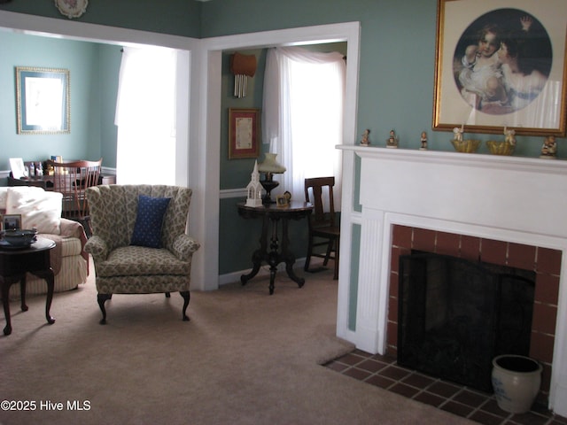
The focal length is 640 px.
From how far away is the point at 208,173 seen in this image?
547 cm

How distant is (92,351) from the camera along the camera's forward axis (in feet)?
13.5

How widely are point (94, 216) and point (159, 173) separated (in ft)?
5.63

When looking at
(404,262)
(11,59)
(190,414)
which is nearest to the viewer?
(190,414)

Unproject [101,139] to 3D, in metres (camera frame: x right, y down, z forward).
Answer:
(-2.19, -0.88, 7.73)

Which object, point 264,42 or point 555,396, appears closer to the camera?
point 555,396

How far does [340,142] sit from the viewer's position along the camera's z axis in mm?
6770

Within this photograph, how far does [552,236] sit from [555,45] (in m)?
0.99

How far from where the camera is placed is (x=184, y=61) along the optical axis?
5.38m

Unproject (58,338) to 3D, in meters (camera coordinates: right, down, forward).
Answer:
(-1.50, 0.84, 4.29)

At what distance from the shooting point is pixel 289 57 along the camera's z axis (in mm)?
6180

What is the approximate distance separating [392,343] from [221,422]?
1405mm

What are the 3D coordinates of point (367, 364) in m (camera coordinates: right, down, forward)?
(0.53, 0.96, 4.04)

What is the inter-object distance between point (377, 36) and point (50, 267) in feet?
8.91

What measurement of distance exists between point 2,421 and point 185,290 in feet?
5.77

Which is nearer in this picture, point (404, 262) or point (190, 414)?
point (190, 414)

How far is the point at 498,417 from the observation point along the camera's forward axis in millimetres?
3375

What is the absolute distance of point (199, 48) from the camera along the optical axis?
538 cm

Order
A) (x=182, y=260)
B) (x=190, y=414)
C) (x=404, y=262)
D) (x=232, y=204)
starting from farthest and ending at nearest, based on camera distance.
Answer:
(x=232, y=204)
(x=182, y=260)
(x=404, y=262)
(x=190, y=414)

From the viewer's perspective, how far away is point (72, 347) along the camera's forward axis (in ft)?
13.6

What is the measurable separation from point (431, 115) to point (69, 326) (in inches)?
112

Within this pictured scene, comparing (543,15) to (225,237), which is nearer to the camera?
(543,15)

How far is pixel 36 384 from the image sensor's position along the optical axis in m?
3.59
